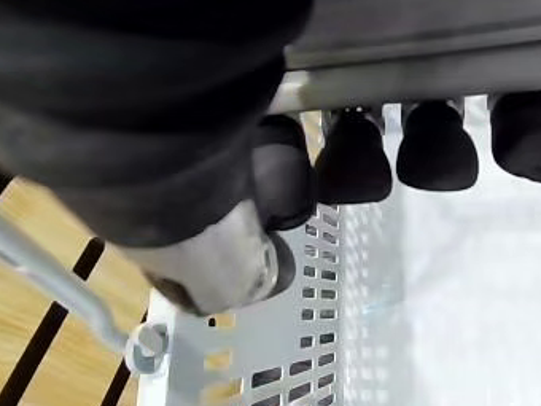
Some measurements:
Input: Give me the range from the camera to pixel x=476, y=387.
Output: 12.3 in
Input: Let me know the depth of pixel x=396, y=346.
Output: 13.2 in
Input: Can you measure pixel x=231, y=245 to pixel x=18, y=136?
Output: 1.4 in
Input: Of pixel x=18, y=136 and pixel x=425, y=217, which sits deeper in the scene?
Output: pixel x=425, y=217
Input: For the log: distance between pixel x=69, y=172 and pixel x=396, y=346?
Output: 12.4 in
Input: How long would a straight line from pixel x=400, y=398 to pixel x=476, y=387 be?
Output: 2.0 in
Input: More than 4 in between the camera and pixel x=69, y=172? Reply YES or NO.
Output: NO
